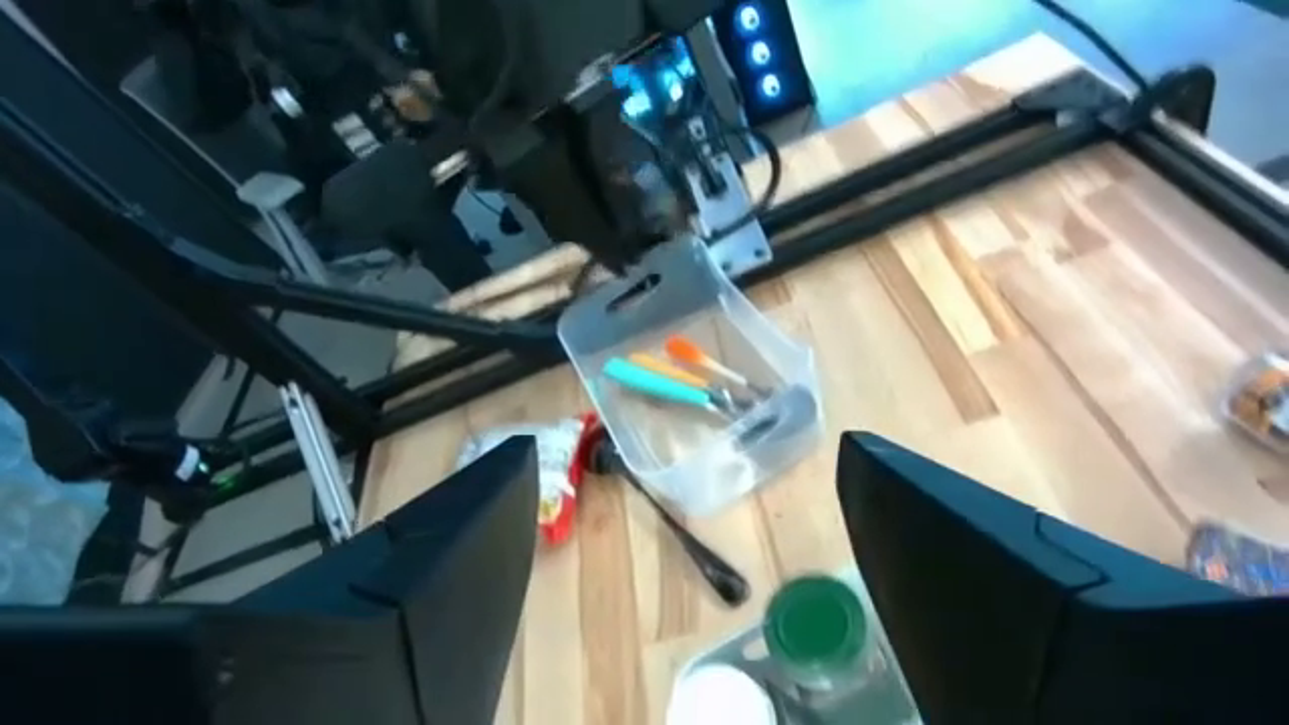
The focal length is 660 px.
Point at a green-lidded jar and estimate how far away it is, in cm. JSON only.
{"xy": [816, 623], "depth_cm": 27.5}
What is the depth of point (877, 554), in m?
0.103
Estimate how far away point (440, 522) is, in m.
0.074
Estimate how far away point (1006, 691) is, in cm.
7.1
